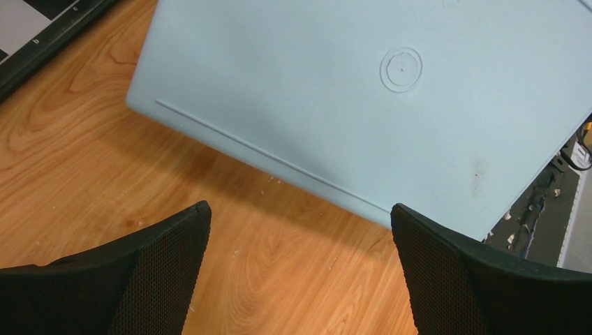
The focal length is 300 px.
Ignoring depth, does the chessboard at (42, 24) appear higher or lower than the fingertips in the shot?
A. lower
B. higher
B.
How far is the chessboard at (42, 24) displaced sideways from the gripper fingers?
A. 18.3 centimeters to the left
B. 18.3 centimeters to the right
A.
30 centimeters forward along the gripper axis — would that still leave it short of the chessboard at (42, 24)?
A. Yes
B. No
B.
